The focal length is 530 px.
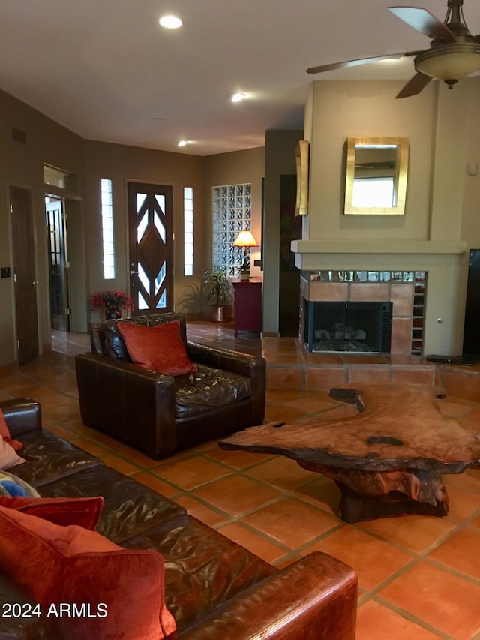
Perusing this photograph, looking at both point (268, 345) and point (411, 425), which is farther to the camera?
point (268, 345)

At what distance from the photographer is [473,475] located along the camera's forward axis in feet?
10.5

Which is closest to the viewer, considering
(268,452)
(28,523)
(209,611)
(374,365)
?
(28,523)

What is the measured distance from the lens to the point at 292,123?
6445mm

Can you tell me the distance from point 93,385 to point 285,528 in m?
1.77

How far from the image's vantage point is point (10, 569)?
1119 mm

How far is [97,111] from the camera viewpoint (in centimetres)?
593

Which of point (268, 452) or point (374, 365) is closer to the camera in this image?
point (268, 452)

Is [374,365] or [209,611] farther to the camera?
[374,365]

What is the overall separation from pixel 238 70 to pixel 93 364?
275 cm

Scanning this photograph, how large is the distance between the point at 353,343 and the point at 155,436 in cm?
261

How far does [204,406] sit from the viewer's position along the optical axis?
3.44m

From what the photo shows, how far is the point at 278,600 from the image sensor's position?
122cm

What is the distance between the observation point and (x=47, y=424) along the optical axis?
3.99m

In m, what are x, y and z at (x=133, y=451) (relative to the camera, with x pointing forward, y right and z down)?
(3.49, -0.70, 0.87)

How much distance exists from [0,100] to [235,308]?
12.4 feet

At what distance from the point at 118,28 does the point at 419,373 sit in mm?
3689

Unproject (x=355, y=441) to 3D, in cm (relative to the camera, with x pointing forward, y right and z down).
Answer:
(247, 54, 57)

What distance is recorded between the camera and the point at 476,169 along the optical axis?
16.1ft

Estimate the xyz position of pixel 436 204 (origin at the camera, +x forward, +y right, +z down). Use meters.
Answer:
(4.83, 1.81, -1.06)

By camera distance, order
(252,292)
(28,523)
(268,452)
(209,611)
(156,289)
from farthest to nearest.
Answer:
(156,289), (252,292), (268,452), (209,611), (28,523)

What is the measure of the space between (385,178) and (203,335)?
354cm

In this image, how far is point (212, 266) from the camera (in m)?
9.06
